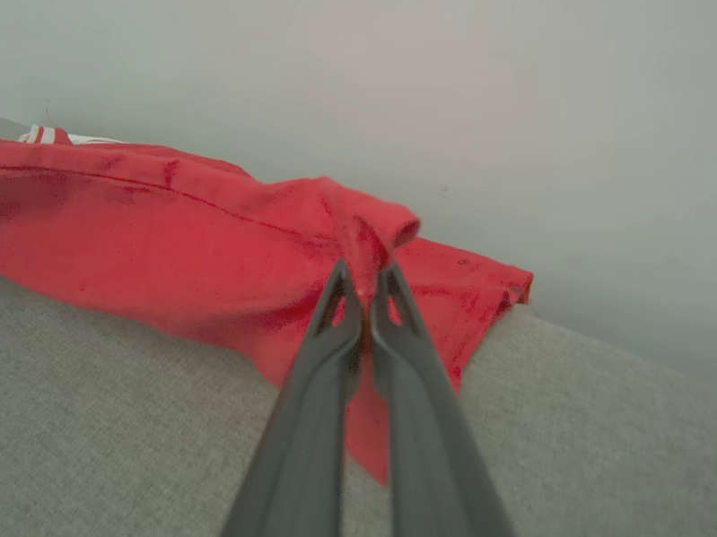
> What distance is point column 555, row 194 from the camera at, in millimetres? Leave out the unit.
348
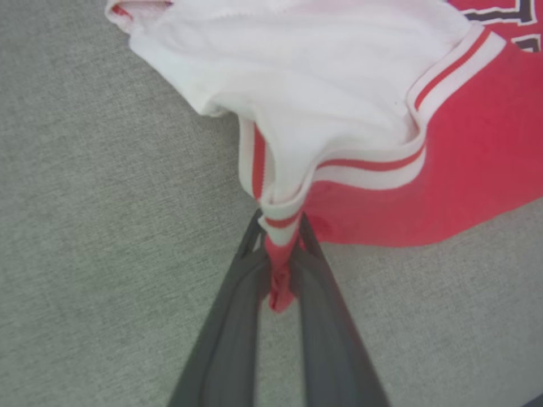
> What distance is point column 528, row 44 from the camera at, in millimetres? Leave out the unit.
134
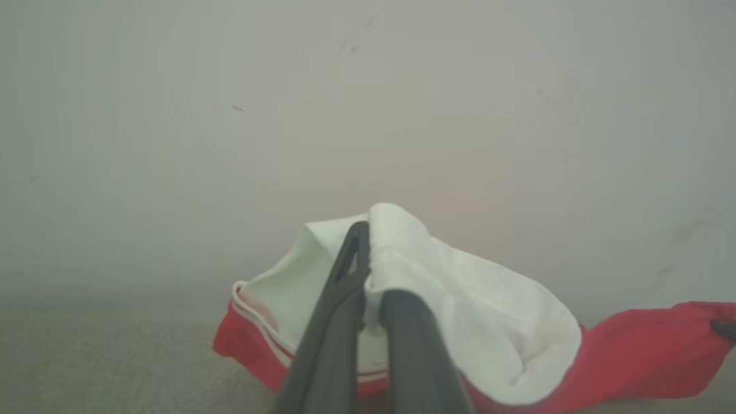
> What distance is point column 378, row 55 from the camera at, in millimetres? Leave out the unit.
377
